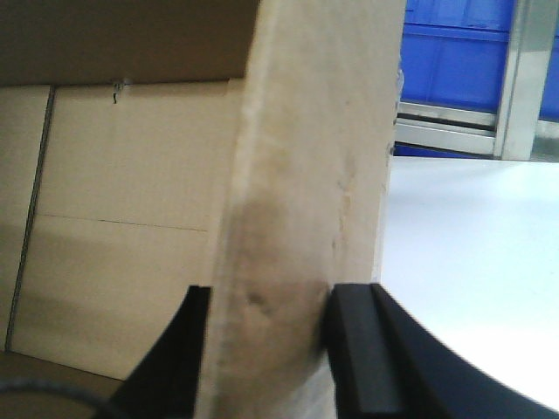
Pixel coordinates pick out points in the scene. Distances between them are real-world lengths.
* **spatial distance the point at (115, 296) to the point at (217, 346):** 339 millimeters
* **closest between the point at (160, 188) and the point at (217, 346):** the point at (217, 346)
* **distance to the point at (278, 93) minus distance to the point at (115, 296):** -296 millimeters
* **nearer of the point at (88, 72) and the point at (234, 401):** the point at (234, 401)
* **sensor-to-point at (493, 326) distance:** 538 millimeters
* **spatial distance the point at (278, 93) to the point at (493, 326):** 558 millimeters
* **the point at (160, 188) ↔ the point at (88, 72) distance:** 125 millimeters
